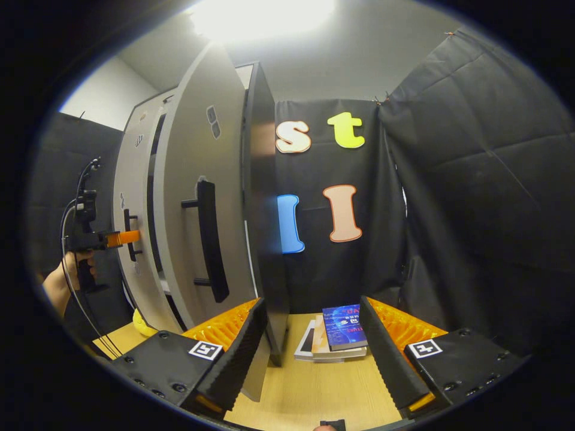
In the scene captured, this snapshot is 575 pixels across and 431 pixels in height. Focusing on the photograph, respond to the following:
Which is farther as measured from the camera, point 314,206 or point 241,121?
point 314,206

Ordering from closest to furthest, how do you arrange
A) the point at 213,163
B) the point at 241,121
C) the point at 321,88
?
the point at 213,163
the point at 241,121
the point at 321,88

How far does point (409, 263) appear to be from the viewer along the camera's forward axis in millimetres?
758

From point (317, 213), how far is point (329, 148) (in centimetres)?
38.8

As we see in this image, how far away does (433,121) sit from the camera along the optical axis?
481 millimetres

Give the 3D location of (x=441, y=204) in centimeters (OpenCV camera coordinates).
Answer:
(56.6, -5.2, 54.4)

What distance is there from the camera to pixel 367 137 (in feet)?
2.92

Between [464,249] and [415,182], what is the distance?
1.297 feet

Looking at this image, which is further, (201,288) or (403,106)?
(403,106)

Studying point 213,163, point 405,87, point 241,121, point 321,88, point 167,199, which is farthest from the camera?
point 321,88

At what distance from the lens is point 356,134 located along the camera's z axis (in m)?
0.90

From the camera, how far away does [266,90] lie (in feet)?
1.73

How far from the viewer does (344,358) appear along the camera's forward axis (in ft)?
1.40

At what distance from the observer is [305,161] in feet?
3.02

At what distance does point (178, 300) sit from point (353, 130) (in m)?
1.07

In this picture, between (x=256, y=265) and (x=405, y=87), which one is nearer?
(x=256, y=265)

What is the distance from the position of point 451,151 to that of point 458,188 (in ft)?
0.48

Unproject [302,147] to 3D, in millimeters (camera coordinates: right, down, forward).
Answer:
(70, -392, 921)

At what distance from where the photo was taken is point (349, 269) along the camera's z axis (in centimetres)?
87.7

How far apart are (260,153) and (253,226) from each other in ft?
0.72

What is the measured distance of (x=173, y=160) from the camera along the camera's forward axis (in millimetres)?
166

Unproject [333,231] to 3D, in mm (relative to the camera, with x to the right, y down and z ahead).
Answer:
(220, 89, 892)

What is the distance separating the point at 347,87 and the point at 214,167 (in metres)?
1.15
